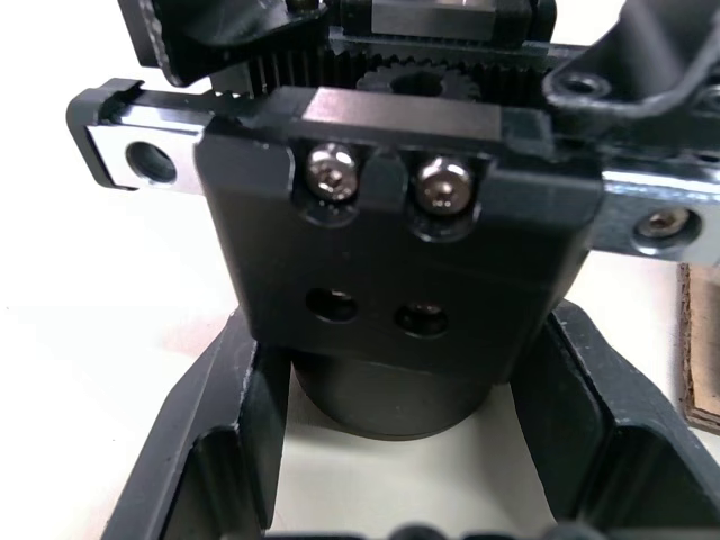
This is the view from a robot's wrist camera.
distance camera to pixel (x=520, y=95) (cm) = 6.2
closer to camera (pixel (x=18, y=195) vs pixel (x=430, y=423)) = pixel (x=430, y=423)
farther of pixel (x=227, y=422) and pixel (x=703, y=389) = pixel (x=703, y=389)
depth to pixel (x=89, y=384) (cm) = 9.4
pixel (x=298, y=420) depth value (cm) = 9.0
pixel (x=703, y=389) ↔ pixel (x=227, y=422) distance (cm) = 9.3
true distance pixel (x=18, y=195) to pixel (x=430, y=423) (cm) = 14.3
